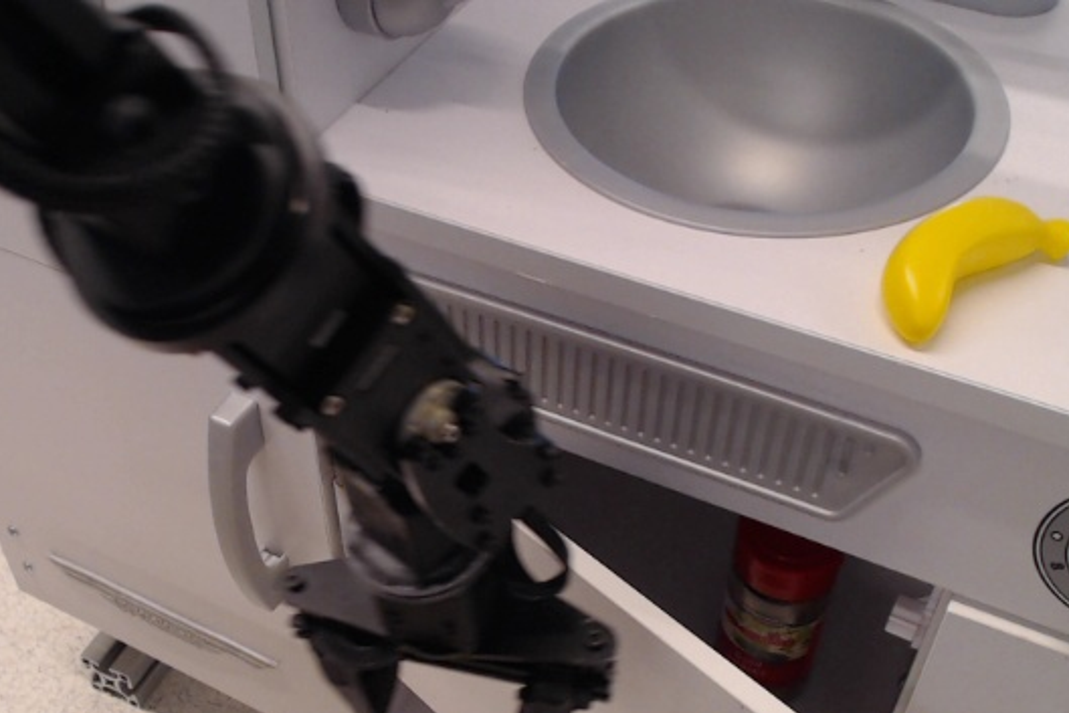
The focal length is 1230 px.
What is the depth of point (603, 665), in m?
0.357
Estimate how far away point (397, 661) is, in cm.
42.0
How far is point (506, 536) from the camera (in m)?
0.362
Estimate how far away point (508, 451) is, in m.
0.286
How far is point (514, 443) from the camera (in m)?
0.286
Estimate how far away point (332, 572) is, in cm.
37.1
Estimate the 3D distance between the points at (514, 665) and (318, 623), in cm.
6.2
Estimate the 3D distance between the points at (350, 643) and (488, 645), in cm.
4.9
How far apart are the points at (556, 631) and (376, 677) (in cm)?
7.6
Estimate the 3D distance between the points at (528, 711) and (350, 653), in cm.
5.7
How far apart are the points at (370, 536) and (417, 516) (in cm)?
3.3
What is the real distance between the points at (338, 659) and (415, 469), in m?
0.129
